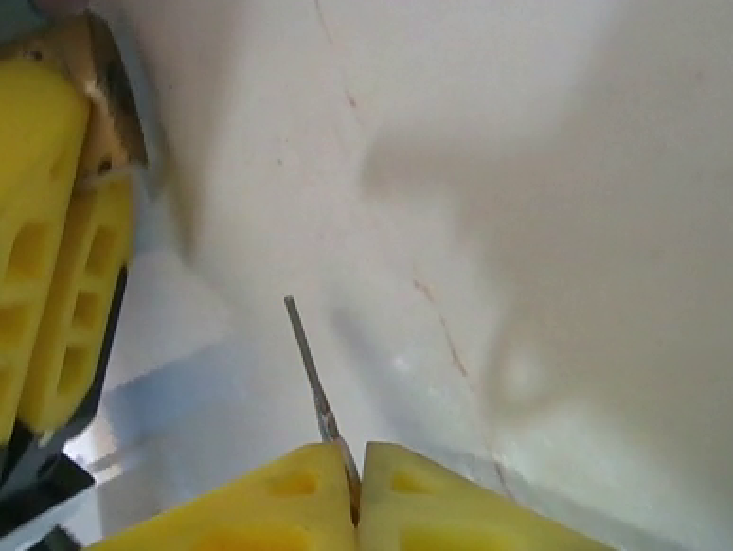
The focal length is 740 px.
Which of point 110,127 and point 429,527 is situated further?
point 110,127

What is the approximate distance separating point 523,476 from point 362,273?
3.3 cm

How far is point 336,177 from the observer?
9.8 centimetres

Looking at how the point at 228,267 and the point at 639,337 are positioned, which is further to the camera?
the point at 228,267

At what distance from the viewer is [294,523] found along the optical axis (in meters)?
0.073

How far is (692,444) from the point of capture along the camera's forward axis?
70mm

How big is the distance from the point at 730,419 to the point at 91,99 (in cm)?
10.8

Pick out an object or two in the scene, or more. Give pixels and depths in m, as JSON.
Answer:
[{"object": "padlock", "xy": [103, 86], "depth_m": 0.126}, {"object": "key", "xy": [309, 366], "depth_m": 0.120}]

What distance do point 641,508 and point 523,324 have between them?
21 mm

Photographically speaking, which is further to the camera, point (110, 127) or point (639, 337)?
point (110, 127)

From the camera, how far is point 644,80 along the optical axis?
6.0cm

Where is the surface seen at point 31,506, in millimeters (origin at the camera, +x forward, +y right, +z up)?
(153, -69, -47)

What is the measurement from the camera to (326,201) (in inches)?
4.04

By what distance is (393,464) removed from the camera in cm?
8.6

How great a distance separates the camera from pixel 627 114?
63mm

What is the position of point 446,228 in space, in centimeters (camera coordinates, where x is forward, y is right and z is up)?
(8.6, 0.9, 0.6)

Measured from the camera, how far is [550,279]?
7.6 centimetres
